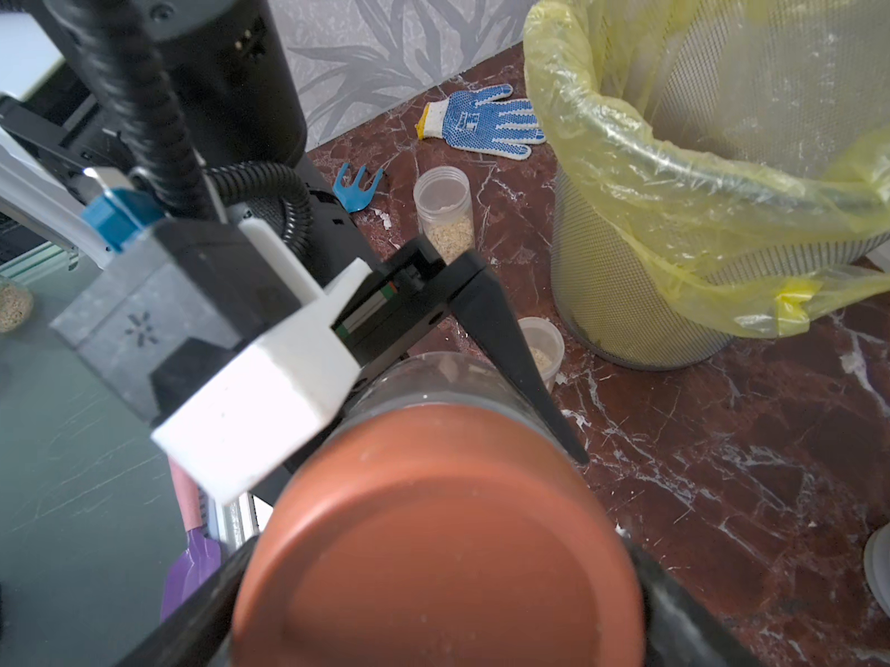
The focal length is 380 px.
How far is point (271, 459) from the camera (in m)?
0.07
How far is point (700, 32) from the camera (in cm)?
32.8
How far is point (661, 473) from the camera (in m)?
0.39
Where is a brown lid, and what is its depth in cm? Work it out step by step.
Pixel: (440, 549)
Edge pixels: (262, 535), (617, 535)
Size in the image = 617 - 262 = 355 px
Actual size ~ 6.7 cm
Distance from the camera = focal length * actual size / size in the image = 380 * 6.7 / 355 = 7.2 cm
